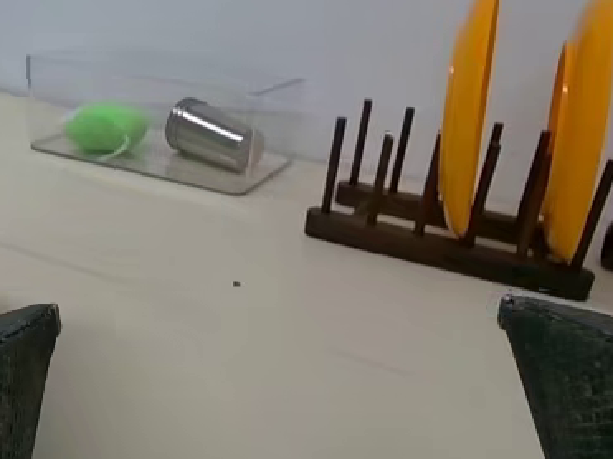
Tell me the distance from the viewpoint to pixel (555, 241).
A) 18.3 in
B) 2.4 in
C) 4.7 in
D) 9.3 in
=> A) 18.3 in
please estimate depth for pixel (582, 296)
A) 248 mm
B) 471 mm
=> B) 471 mm
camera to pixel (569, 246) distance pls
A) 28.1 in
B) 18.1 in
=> B) 18.1 in
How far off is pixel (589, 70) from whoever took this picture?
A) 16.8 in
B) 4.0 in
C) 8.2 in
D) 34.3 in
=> A) 16.8 in
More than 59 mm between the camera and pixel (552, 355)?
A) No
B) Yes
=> B) Yes
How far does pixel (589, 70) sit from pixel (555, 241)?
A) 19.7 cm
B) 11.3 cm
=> B) 11.3 cm
